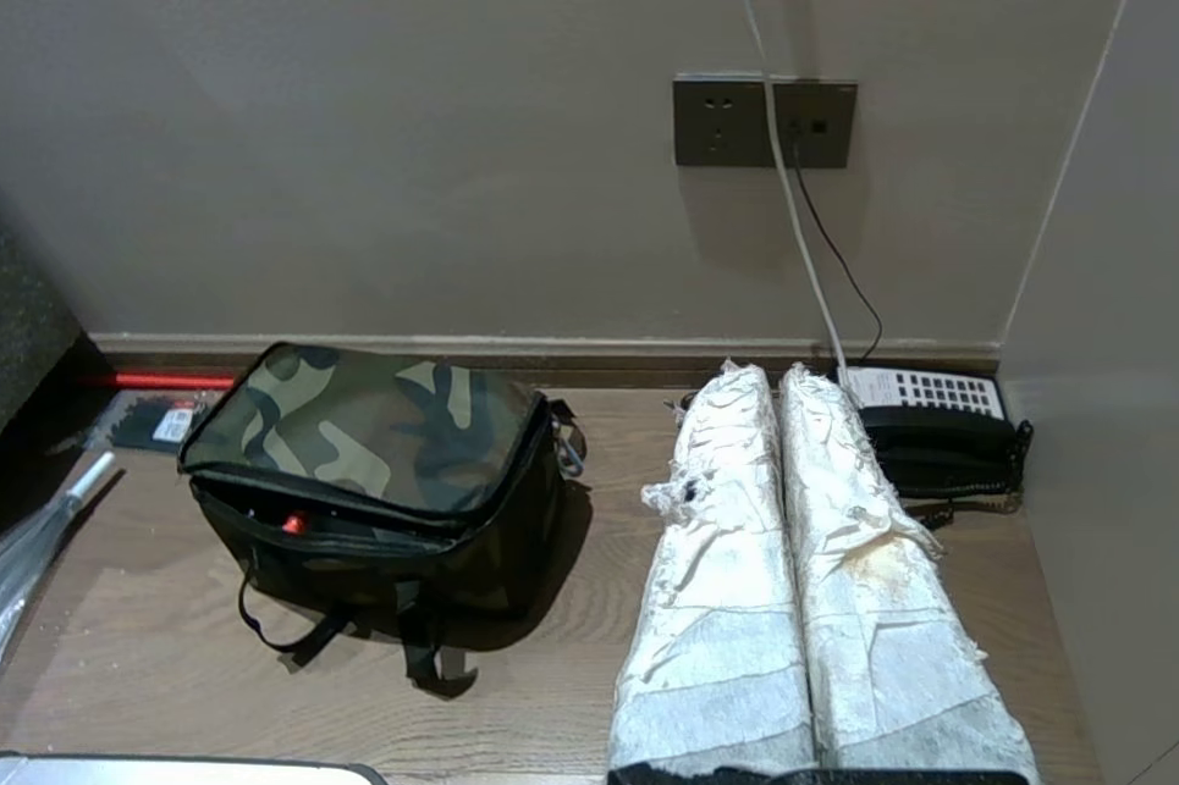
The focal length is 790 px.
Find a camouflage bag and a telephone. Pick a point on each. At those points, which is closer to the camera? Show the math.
Camouflage bag: at (379, 465), depth ≈ 72.7 cm
Telephone: at (949, 443), depth ≈ 90.6 cm
Compare the depths: 72.7 < 90.6
Answer: camouflage bag
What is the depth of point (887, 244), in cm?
87.9
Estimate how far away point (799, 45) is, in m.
0.71
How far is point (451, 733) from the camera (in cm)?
75.0
